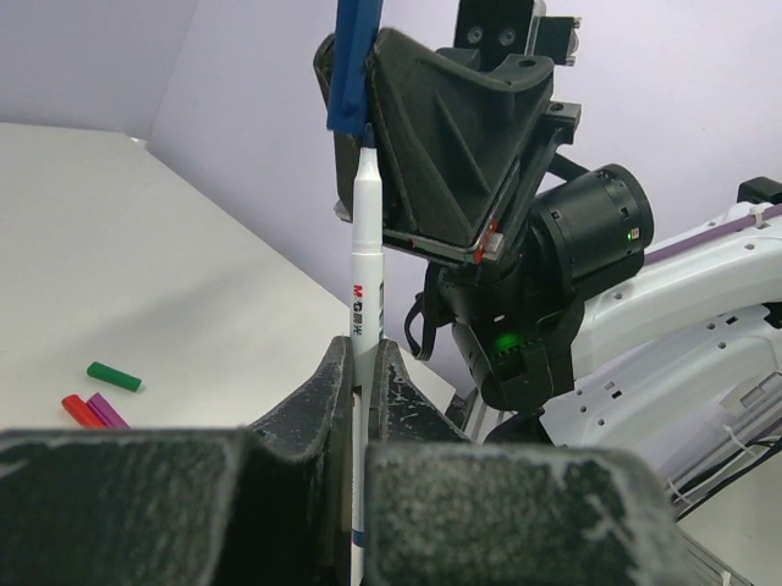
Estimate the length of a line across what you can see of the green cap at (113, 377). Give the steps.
True span ≈ 4.4 cm
Endpoints: (88, 367), (139, 387)
Span in pixels = sqrt((139 - 88)^2 + (387 - 367)^2) = 55 px
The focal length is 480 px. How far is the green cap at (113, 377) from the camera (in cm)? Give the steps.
Depth = focal length * true span / span in pixels = 480 * 4.4 / 55 = 38.4 cm
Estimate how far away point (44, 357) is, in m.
0.388
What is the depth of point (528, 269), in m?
0.280
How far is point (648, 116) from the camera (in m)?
0.588
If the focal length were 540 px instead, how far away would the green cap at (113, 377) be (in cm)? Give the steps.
Depth = focal length * true span / span in pixels = 540 * 4.4 / 55 = 43.2 cm
